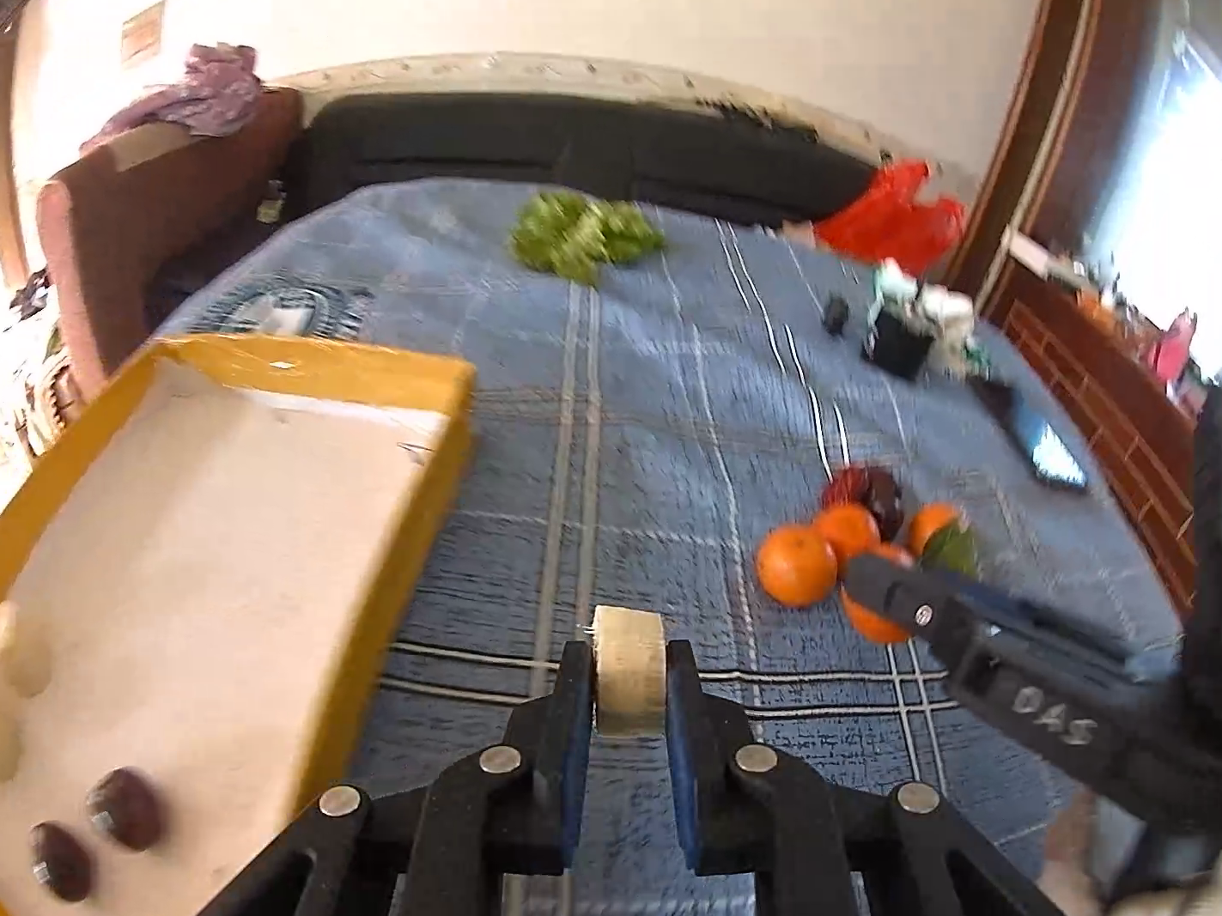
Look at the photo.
**Question:** Does a leftward nudge carry the phone away from the centre or toward the centre of the image?
**Answer:** toward the centre

**Question:** From the camera's view, does putting your hand on the left side of the orange at (794,562) and pushing move the orange at (794,562) toward the phone?
**Answer:** yes

**Question:** Swinging the camera left or right would put the red bag at (885,225) closer to the centre of view. Which is it?
**Answer:** right

**Question:** Under the rule 'ignore the phone unless it is the nearer of it and the orange at (794,562) to the lens', is the phone ignored?
**Answer:** yes

**Question:** Starting at the camera, which would the arm touch after the longer straight move, the orange at (794,562) or the phone?
**Answer:** the phone

